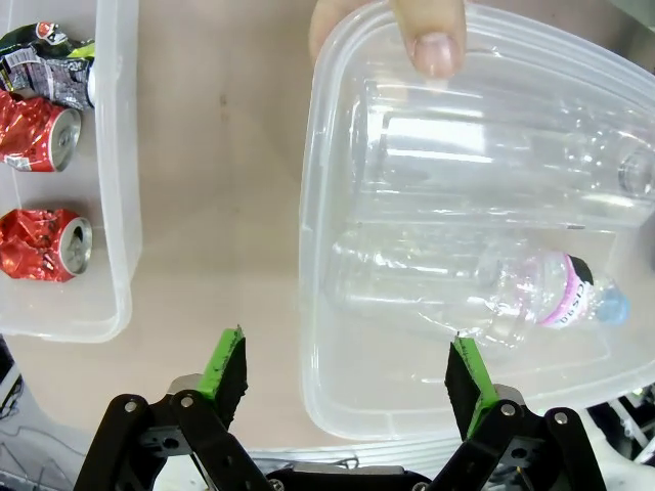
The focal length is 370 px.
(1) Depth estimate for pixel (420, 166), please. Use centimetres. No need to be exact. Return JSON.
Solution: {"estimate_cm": 28}
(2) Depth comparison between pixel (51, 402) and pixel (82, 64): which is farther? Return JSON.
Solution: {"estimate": "pixel (51, 402)"}
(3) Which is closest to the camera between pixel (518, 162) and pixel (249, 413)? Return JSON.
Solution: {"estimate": "pixel (518, 162)"}
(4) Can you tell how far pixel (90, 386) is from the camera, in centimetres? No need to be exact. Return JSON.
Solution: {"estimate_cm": 37}
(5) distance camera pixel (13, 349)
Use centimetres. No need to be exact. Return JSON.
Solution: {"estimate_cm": 34}
